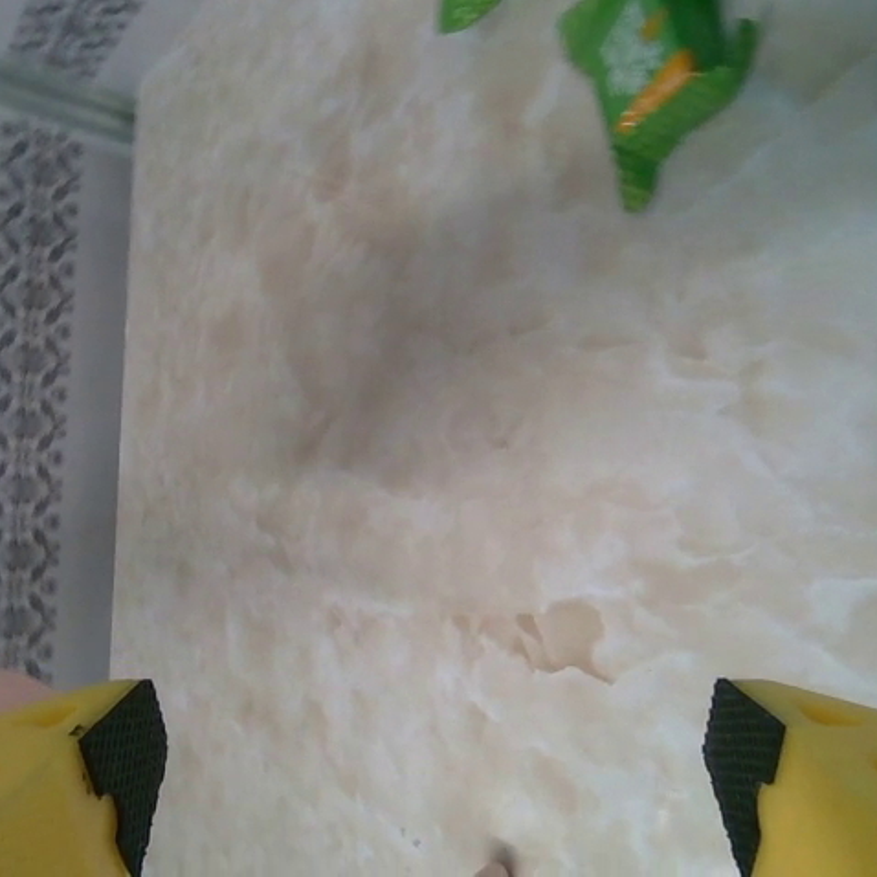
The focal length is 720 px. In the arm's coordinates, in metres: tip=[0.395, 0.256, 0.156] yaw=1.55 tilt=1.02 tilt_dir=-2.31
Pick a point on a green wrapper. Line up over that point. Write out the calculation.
Green wrapper: pixel (663, 65)
Spot straight below the gripper: (869, 630)
Error right in the picture ≈ -0.032 m
Error up in the picture ≈ 0.164 m
Picture right, in the arm's axes = (cos(yaw), sin(yaw)) = (cos(1.55), sin(1.55)) = (0.021, 1.000)
Picture up, in the arm's axes = (-sin(yaw), cos(yaw)) = (-1.000, 0.021)
Move = error right × picture right + error up × picture up = -0.032 × (0.021, 1.000) + 0.164 × (-1.000, 0.021) = (-0.165, -0.029) m
Target = tip + move = (0.395, 0.256) + (-0.165, -0.029) = (0.230, 0.227) m
Length of the move = √((-0.165)² + (-0.029)²) = 0.168 m
Lined up to begin with (within 0.02 m)? 0.168 ≥ 0.02, so no
